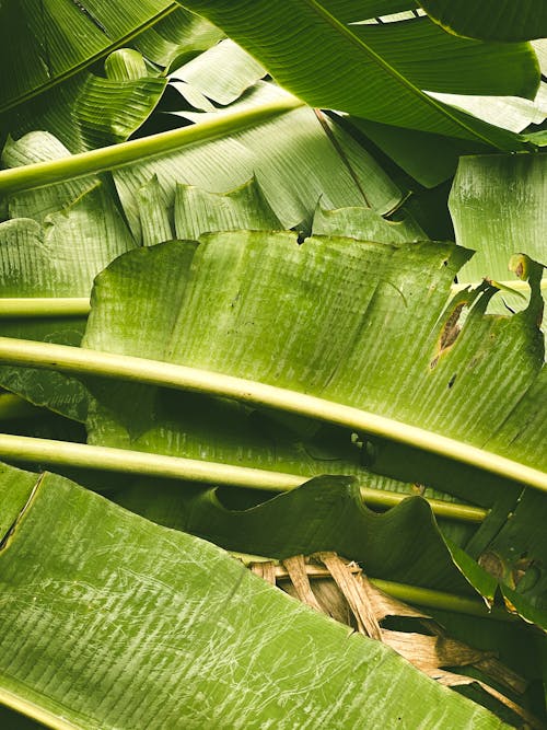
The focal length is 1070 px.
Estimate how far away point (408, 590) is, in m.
1.452
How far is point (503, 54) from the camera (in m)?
1.511
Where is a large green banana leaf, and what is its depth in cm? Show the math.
Pixel: (328, 324)
Edge pixels: (95, 285), (542, 363)
Apparent size = sqrt((542 - 95)^2 + (363 - 285)^2) = 454 px
Actual size: about 62.2 cm
Distance = focal length * actual size / apparent size = 1070 * 62.2 / 454 = 146.6 cm
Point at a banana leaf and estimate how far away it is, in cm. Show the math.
Pixel: (94, 104)
Edge pixels: (10, 134), (165, 79)
Apparent size = sqrt((165 - 10)^2 + (134 - 79)^2) = 164 px
Actual size: about 27.2 cm
Distance = focal length * actual size / apparent size = 1070 * 27.2 / 164 = 177.5 cm
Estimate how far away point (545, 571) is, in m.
1.485
